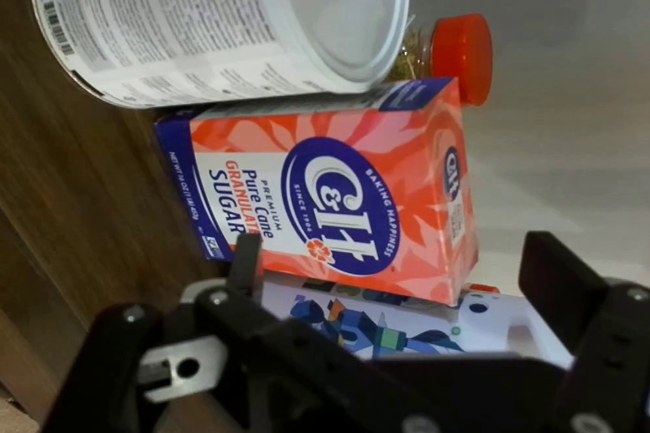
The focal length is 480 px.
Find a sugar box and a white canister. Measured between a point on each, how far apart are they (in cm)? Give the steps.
Sugar box: at (335, 197), depth ≈ 22.6 cm
White canister: at (192, 27), depth ≈ 17.5 cm
Offset across the image ≈ 8.2 cm
Depth offset = 22.6 − 17.5 = 5.1 cm
Distance = √(offset across the image² + depth offset²) = √(8.2² + 5.1²) = 9.7 cm
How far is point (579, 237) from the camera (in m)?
0.523
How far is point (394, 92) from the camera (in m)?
0.206
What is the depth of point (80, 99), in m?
0.246
